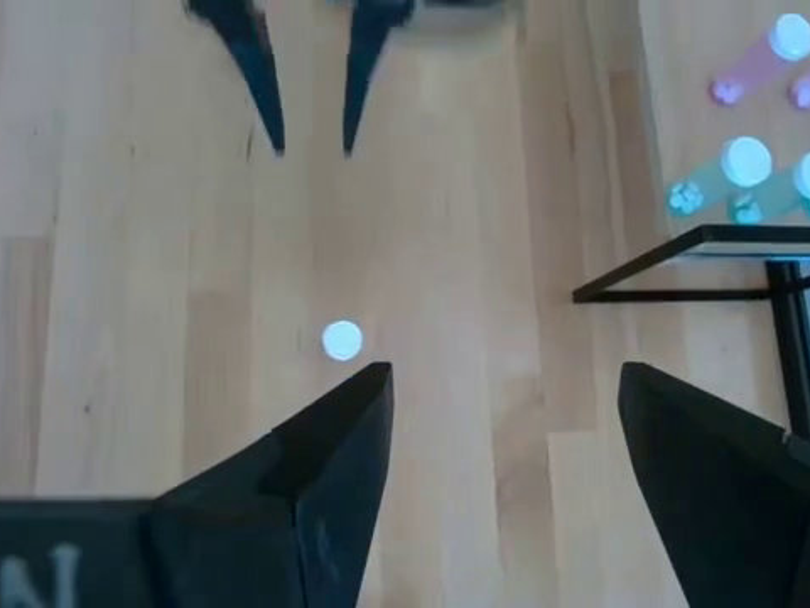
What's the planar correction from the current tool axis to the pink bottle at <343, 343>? Left: 8.2 cm, down: 10.6 cm
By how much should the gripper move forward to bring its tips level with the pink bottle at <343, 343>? 24.8 cm
